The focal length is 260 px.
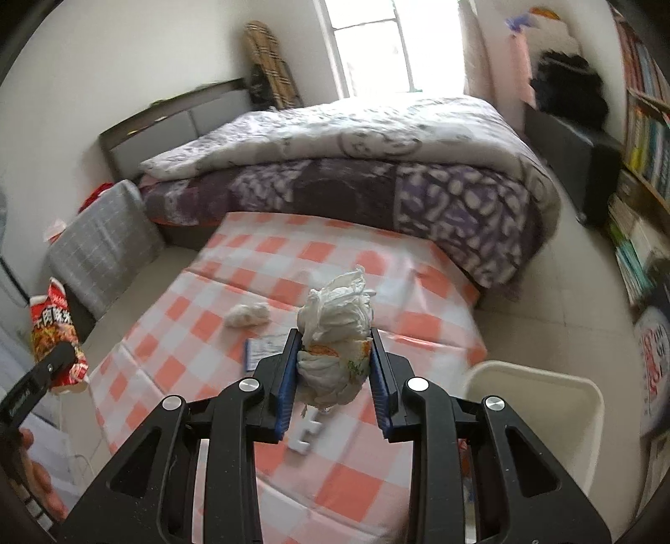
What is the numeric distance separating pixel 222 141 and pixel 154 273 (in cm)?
95.5

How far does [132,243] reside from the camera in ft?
3.759

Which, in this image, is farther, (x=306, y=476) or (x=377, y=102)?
(x=377, y=102)

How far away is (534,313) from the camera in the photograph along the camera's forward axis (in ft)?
1.847

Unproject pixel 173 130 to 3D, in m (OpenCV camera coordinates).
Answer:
(-1.246, -1.106, 1.464)

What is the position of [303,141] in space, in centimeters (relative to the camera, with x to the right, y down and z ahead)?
(-8.9, -37.4, 65.7)

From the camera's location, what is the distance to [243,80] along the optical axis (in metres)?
1.929

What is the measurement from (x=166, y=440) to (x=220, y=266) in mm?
542

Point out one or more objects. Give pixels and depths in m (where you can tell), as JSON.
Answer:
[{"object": "blue-edged paper", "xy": [263, 351]}, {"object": "white bin", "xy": [540, 418]}, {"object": "crumpled white tissue", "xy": [247, 314], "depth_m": 0.392}, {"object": "bookshelf", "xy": [640, 167]}, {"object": "crumpled white plastic bag", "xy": [335, 339], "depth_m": 0.104}]

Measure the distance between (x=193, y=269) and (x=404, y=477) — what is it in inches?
23.95

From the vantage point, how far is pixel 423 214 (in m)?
0.490

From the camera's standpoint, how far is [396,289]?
1.310ft

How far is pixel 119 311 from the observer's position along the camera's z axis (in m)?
1.011

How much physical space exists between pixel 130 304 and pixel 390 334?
52.67 inches

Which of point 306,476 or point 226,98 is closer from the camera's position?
point 306,476

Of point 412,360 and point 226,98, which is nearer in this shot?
point 412,360

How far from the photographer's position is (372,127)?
589 mm

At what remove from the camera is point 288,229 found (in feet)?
1.958
